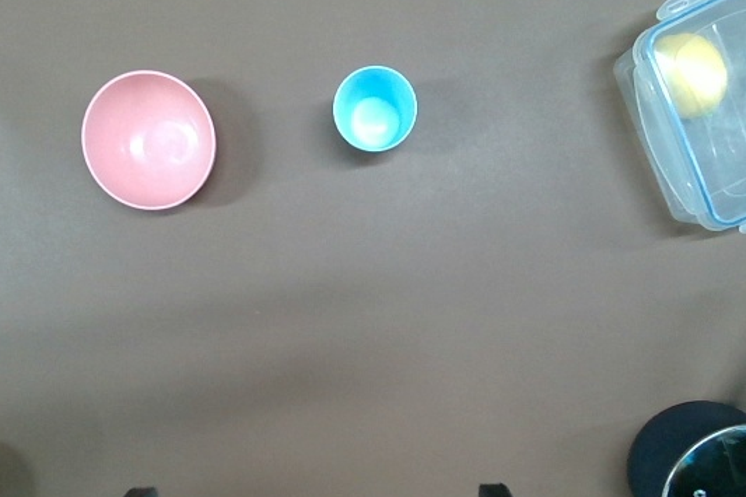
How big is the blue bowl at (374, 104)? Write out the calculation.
Actual size ≈ 8.2 cm
Edge pixels: (375, 66), (375, 151)
Size in the image = 151 − 66 = 85 px
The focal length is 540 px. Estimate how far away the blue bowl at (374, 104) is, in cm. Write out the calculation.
Depth = focal length × actual size / size in the image = 540 × 8.2 / 85 = 52.1 cm
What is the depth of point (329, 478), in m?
0.638
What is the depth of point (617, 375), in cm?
60.4
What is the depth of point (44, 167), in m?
0.593
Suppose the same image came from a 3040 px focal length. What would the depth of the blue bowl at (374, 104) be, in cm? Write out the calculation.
Depth = focal length × actual size / size in the image = 3040 × 8.2 / 85 = 293.3 cm
